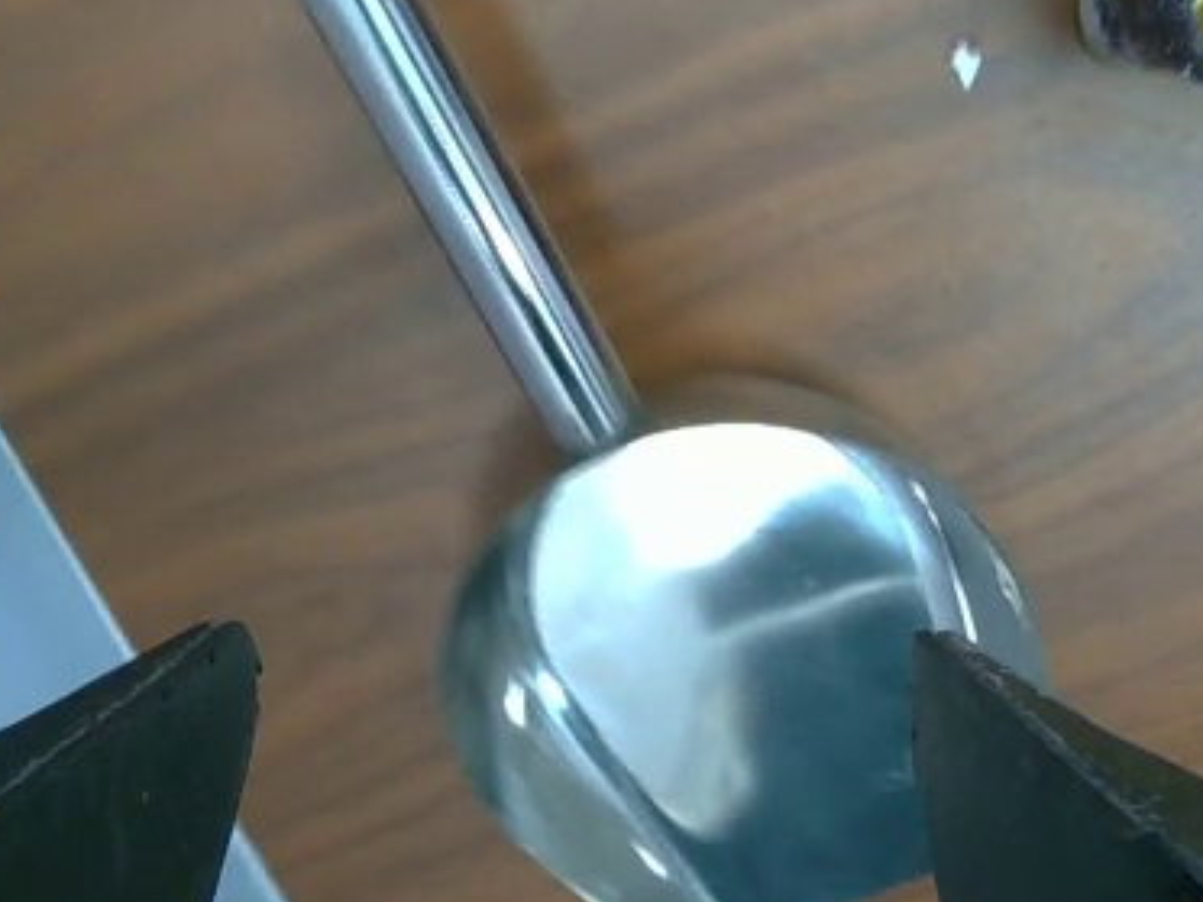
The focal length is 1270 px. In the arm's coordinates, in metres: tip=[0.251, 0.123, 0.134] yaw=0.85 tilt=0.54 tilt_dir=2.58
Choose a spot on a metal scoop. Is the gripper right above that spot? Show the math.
Metal scoop: pixel (680, 641)
Spot straight below the gripper: (642, 423)
Gap right in the image: about 0.008 m
Gap up in the image: about -0.044 m
Image right, in the arm's axes = (cos(yaw), sin(yaw)) = (cos(0.85), sin(0.85)) = (0.660, 0.751)
Image up, in the arm's axes = (-sin(yaw), cos(yaw)) = (-0.751, 0.660)
Move = gap right * image right + gap up * image up = 0.008 * (0.660, 0.751) + (-0.044) * (-0.751, 0.660) = (0.038, -0.023) m
Target = tip + move = (0.251, 0.123) + (0.038, -0.023) = (0.289, 0.100) m
Distance to move = sqrt(0.038^2 + (-0.023)^2) = 0.044 m
Lined up (within 0.02 m)? 0.044 >= 0.02, so no
